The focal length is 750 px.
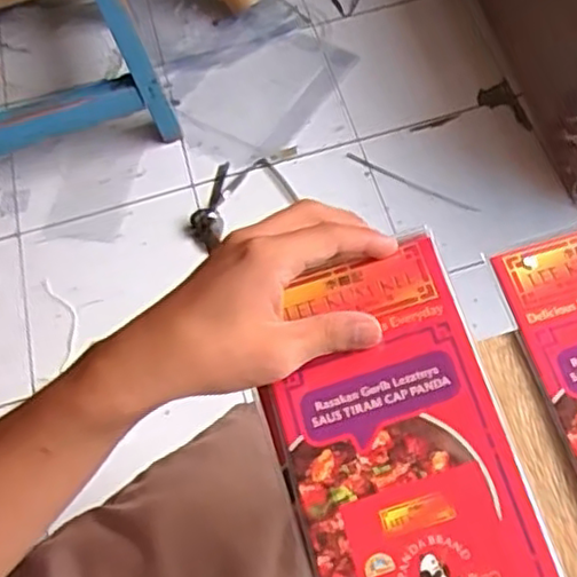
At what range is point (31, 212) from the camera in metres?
1.489

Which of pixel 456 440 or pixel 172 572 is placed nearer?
pixel 456 440

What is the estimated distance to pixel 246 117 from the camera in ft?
5.174

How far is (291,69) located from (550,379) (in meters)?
1.311

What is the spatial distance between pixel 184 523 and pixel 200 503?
0.017 meters

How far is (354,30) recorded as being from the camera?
5.334 feet

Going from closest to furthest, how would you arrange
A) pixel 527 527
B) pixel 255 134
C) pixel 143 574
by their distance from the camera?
1. pixel 527 527
2. pixel 143 574
3. pixel 255 134

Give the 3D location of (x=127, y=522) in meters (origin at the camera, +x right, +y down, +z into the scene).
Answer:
(-0.106, 0.156, 0.522)

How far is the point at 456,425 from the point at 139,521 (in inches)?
9.54

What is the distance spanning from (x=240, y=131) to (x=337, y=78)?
9.20 inches

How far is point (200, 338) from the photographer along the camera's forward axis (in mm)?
368

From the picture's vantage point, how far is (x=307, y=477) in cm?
38.4

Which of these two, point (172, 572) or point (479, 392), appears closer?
point (479, 392)

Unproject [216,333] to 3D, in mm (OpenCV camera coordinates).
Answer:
(-34, 21, 369)

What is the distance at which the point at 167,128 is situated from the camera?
4.961 ft

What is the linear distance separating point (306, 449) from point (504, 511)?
104 millimetres

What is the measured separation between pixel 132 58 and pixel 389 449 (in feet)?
3.839

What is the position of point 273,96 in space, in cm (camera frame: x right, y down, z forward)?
(-3.0, -41.0, 158.9)

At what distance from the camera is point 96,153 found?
153.5 cm

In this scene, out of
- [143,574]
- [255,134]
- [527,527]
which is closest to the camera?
[527,527]

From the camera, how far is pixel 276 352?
0.378 m

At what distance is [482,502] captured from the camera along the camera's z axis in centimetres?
36.5
